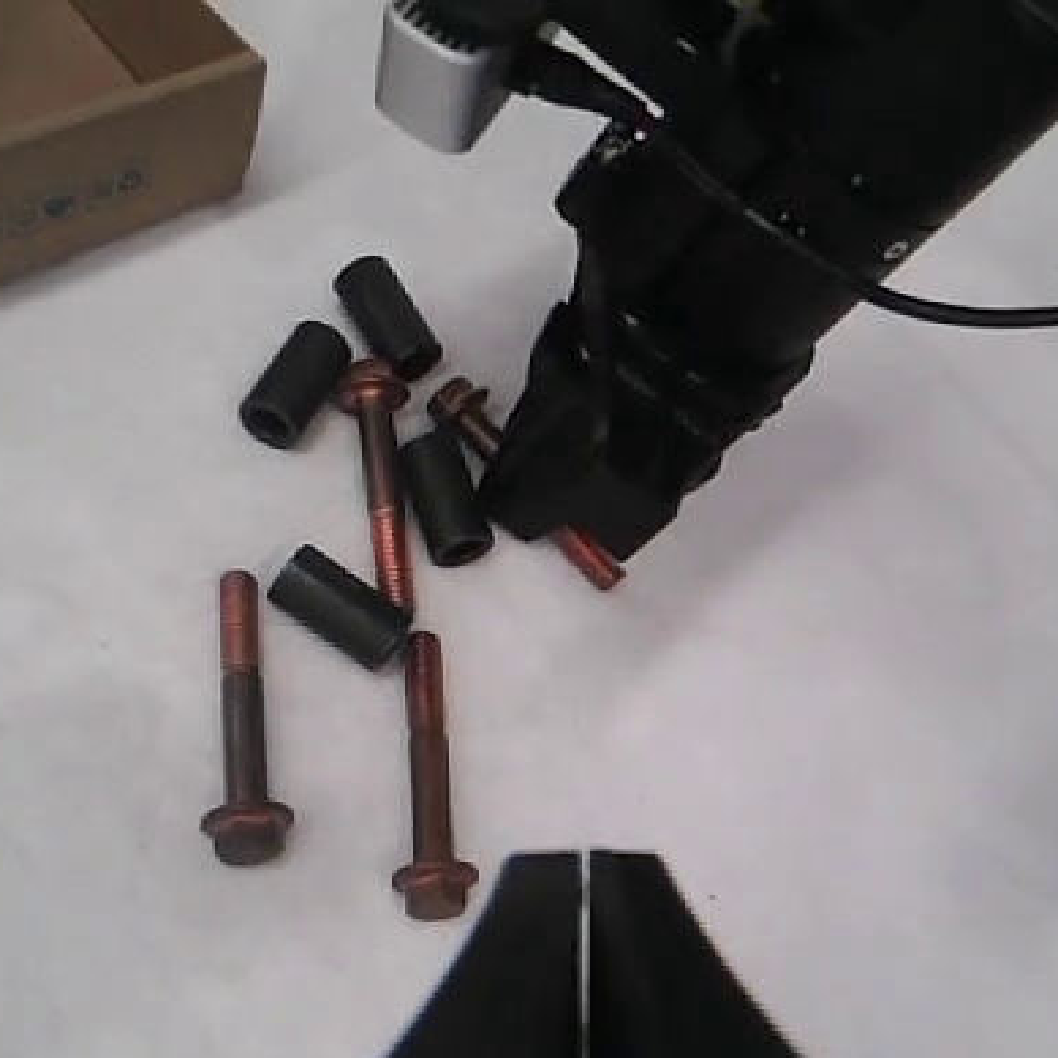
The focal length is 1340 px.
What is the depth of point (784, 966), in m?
0.337
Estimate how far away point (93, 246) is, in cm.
35.5
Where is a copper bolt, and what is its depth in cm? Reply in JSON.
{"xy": [439, 882], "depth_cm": 29.9}
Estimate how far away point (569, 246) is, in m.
0.420
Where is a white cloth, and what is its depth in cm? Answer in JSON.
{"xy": [1013, 708], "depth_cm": 40.2}
